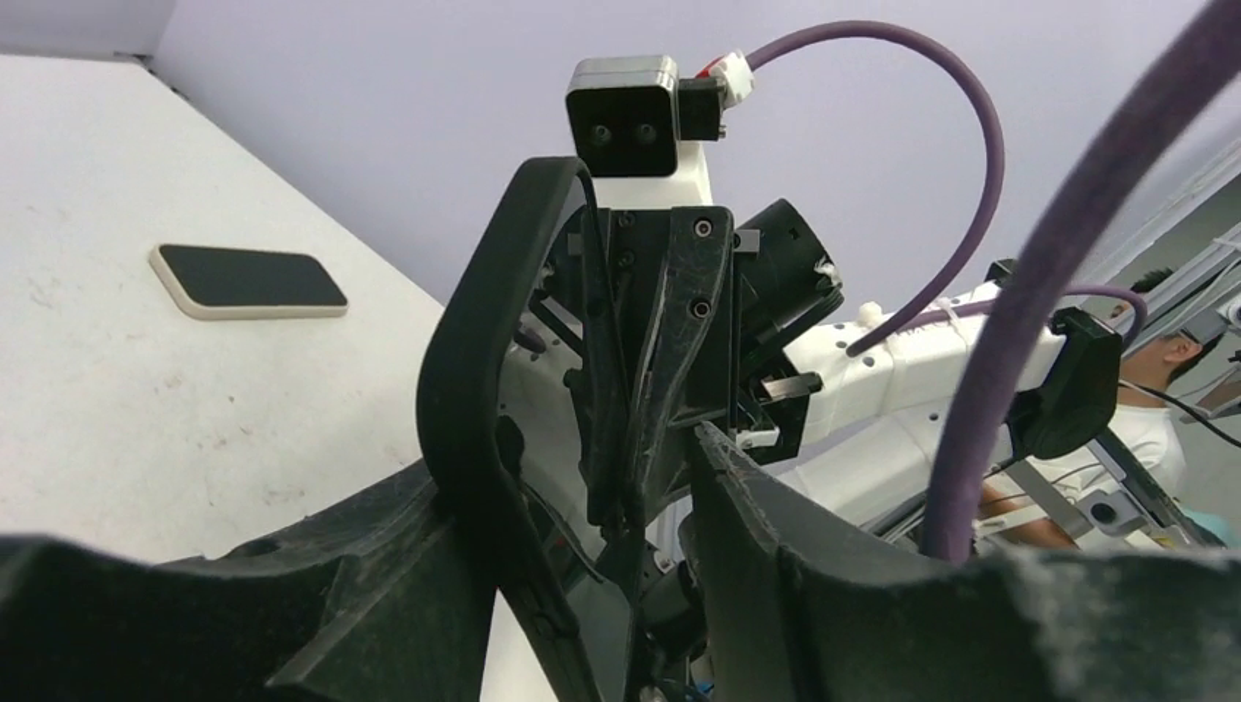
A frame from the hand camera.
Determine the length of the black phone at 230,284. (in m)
0.150 metres.
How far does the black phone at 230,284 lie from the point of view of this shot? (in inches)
19.9 inches or so.
